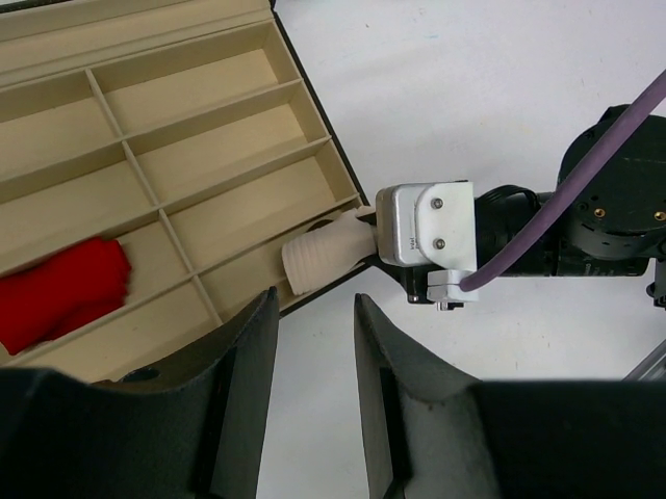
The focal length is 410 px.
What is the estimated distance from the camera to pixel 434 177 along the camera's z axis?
0.473 meters

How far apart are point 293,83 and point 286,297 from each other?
0.192 metres

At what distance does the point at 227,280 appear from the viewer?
357mm

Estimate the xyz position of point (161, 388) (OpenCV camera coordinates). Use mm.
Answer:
(-26, 21, 61)

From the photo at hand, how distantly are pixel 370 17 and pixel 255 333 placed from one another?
46.3cm

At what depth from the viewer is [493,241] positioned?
258 mm

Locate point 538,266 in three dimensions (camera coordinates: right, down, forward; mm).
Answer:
(132, 9, 257)

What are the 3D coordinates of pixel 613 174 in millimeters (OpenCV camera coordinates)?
(126, -35, 181)

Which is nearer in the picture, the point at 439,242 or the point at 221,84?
the point at 439,242

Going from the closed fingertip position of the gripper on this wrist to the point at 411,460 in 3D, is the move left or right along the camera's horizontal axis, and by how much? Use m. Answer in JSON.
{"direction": "right", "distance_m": 0.017}

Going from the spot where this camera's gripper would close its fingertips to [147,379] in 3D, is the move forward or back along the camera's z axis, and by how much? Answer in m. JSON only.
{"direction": "back", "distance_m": 0.080}

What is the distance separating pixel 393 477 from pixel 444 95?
1.633 feet

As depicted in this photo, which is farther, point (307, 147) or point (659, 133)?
point (307, 147)

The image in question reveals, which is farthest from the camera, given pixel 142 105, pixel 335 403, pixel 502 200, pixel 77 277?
pixel 335 403

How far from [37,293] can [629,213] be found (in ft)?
1.160

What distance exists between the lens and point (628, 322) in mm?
577

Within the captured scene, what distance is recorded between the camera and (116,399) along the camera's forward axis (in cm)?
4.2

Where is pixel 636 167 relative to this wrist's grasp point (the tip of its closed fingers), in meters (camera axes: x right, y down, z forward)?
(0.141, -0.055, 0.029)

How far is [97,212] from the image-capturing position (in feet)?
1.065

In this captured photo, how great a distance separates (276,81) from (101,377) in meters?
0.298

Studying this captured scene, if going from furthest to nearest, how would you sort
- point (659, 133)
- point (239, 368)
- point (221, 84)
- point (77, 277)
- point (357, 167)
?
point (357, 167)
point (221, 84)
point (77, 277)
point (659, 133)
point (239, 368)

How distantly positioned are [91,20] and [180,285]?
0.211m

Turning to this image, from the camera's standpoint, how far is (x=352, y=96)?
1.451 feet

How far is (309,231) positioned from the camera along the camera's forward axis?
0.379 metres

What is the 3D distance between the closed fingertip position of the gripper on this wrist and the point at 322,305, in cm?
25.9

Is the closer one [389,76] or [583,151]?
[583,151]

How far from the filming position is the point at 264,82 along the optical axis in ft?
1.251
